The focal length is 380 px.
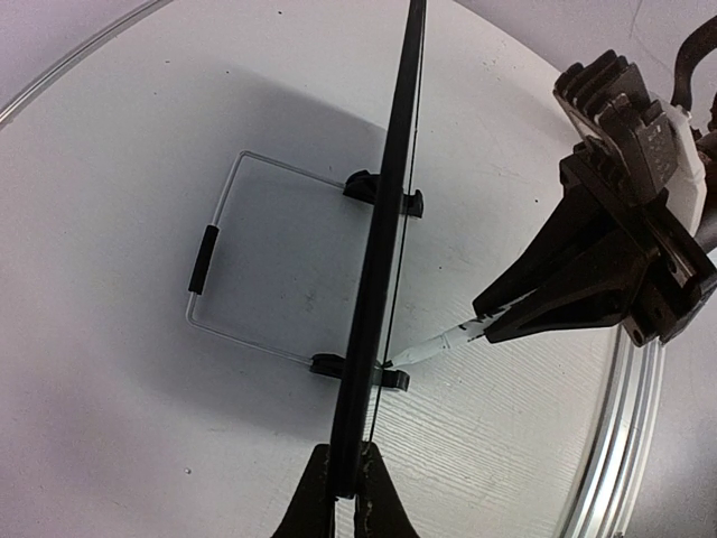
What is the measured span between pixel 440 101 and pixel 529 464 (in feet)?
1.33

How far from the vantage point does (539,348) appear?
1.095 feet

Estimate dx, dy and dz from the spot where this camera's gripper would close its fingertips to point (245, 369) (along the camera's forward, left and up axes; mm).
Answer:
(170, 75, -26)

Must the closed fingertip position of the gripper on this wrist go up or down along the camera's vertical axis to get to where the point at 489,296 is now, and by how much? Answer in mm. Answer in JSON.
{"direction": "up", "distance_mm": 35}

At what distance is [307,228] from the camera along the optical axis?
1.042 ft

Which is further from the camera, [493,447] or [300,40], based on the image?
[300,40]

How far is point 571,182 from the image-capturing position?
0.554ft

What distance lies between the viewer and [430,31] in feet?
1.60

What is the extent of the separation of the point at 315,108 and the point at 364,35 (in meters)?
0.17

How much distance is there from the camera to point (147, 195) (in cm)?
29.1

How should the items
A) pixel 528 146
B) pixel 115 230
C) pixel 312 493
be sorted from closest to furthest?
pixel 312 493
pixel 115 230
pixel 528 146

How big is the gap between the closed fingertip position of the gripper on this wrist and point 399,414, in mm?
200

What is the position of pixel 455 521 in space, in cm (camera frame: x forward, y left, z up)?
(25.4, -8.7, -21.2)

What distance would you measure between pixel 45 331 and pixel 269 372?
18.4 centimetres

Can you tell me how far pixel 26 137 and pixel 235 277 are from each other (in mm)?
279

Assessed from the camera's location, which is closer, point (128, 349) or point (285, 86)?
point (128, 349)

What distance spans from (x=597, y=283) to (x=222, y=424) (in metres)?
0.25

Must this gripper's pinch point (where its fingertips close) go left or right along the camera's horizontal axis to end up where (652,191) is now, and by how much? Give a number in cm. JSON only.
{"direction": "right", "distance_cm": 10.7}

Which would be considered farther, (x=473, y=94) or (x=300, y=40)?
(x=473, y=94)

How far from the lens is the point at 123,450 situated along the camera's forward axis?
0.713 feet

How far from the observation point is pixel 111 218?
27.6 centimetres

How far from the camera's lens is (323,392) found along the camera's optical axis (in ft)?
0.89

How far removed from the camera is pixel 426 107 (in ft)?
1.36

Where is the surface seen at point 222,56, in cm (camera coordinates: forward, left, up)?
(37.0, 14.2, 23.0)

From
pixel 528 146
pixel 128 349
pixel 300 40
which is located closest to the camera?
pixel 128 349

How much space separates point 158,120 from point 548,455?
1.608ft

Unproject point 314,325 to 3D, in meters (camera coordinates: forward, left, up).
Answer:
(0.289, 0.027, -0.049)
